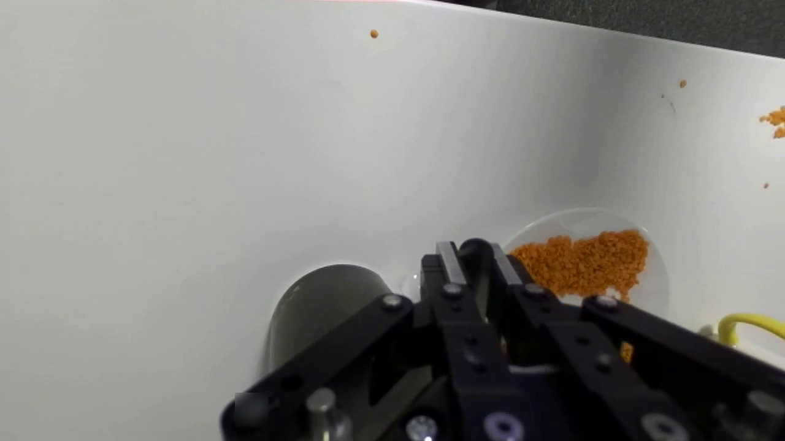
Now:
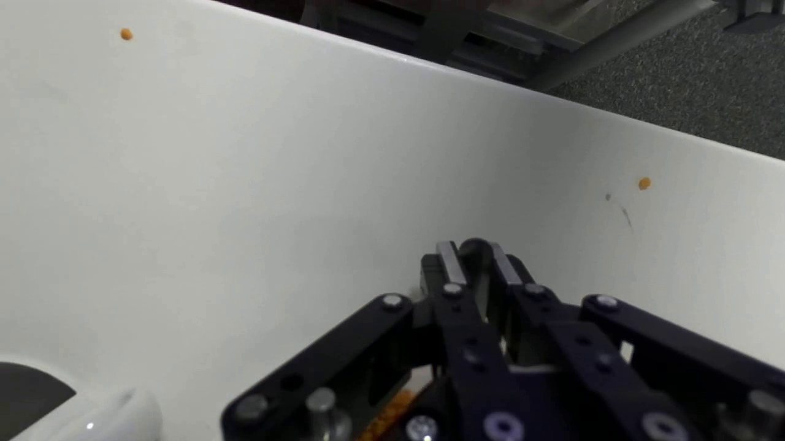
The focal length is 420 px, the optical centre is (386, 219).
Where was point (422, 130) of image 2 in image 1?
[557, 70]
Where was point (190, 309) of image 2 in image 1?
[435, 212]
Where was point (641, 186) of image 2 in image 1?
[681, 85]
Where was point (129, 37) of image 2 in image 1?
[376, 35]
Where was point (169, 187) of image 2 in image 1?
[413, 136]
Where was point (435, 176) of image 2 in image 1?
[566, 100]
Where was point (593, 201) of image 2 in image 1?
[655, 100]
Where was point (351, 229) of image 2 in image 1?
[521, 144]
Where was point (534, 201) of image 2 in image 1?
[622, 106]
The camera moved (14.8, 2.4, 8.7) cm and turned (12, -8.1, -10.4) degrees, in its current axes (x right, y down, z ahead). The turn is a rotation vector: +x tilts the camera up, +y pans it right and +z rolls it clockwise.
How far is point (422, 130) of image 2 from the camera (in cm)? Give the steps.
Match in image 1: (557, 70)
Lens distortion: small
With the camera's turn undone = (557, 70) rotated by (-12, 8.1, 10.4) degrees = (639, 195)
Disparity in x = 639 - 422 = 217 px
Pixels from centre = 639 - 386 = 253 px
Depth = (focal length × move right - pixels from centre × move ahead) / disparity = (420 × 14.8 - 253 × 8.7) / 217 = (6216 - 2201.1) / 217 = 4014.9 / 217 = 18.5 cm
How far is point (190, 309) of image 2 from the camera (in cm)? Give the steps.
Match in image 1: (435, 212)
Lens distortion: small
With the camera's turn undone = (435, 212) rotated by (-12, 8.1, 10.4) degrees = (490, 317)
Disparity in x = 490 - 190 = 300 px
Pixels from centre = 490 - 386 = 104 px
Depth = (focal length × move right - pixels from centre × move ahead) / disparity = (420 × 14.8 - 104 × 8.7) / 300 = (6216 - 904.8) / 300 = 5311.2 / 300 = 17.7 cm
